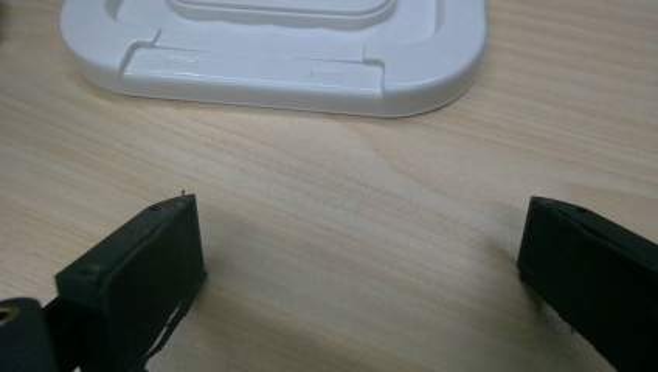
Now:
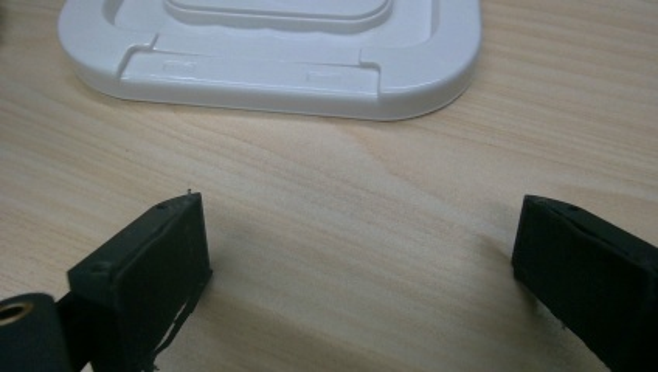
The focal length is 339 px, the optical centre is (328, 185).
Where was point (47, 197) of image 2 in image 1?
[49, 193]
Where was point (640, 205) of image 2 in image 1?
[645, 203]
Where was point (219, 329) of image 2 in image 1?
[222, 326]
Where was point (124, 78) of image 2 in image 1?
[127, 73]
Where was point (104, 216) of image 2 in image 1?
[107, 212]
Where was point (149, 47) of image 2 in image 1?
[152, 42]
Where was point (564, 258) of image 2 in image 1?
[570, 255]
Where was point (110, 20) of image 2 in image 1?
[113, 16]
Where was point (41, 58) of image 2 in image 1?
[43, 53]
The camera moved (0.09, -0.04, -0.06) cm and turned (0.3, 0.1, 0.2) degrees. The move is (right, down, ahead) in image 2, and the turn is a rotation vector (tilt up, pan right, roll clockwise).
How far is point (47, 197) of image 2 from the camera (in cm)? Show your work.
Match in image 1: (49, 193)
Lens distortion: small
Without the rotation = (49, 193) rotated by (-0.3, -0.1, -0.2) degrees = (48, 196)
Shift in x = 48 - 47 = 1 px, too small to triangulate
Estimated depth ~ 11.0 cm
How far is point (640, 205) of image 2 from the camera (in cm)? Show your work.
Match in image 1: (645, 203)
Lens distortion: small
Without the rotation = (645, 203) rotated by (-0.3, -0.1, -0.2) degrees = (644, 204)
Shift in x = 644 - 640 = 4 px, too small to triangulate
Estimated depth ~ 10.7 cm
